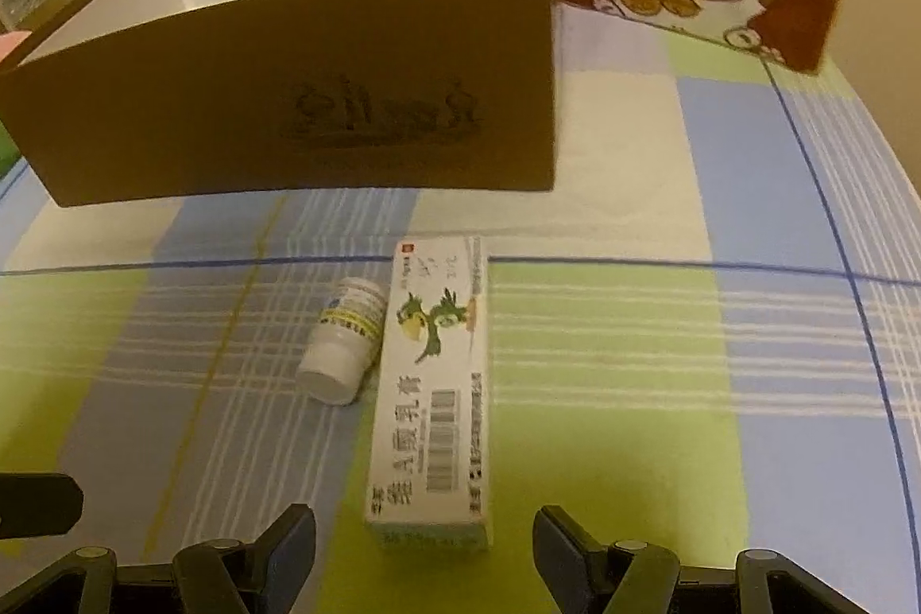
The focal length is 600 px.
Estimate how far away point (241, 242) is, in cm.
30.2
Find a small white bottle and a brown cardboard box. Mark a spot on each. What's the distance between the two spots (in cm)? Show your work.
Small white bottle: pixel (342, 347), depth ~ 22.7 cm
Brown cardboard box: pixel (365, 38), depth ~ 22.6 cm
Offset across the image ~ 13.4 cm
Depth offset = 22.7 - 22.6 = 0.1 cm
Total distance = sqrt(offset across the image**2 + depth offset**2) = sqrt(13.4**2 + 0.1**2) = 13.4 cm
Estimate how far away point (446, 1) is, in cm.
20.5
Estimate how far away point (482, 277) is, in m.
0.23
